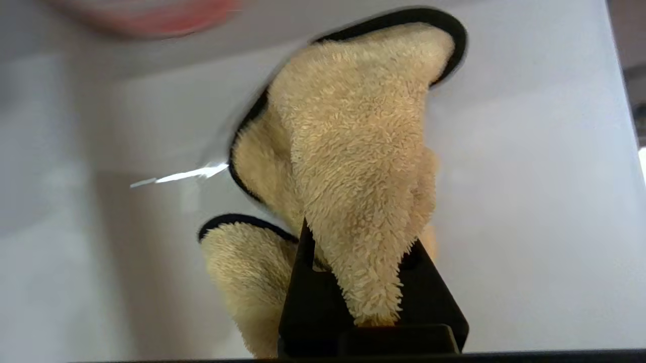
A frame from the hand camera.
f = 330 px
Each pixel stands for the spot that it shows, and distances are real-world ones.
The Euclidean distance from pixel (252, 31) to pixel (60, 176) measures 15.4 cm.
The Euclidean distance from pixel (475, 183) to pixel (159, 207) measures 23.7 cm.
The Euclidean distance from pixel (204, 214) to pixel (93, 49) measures 14.5 cm.
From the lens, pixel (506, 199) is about 24.3 cm away.
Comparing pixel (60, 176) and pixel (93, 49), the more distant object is pixel (93, 49).
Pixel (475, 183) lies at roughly 24.3 cm from the camera.
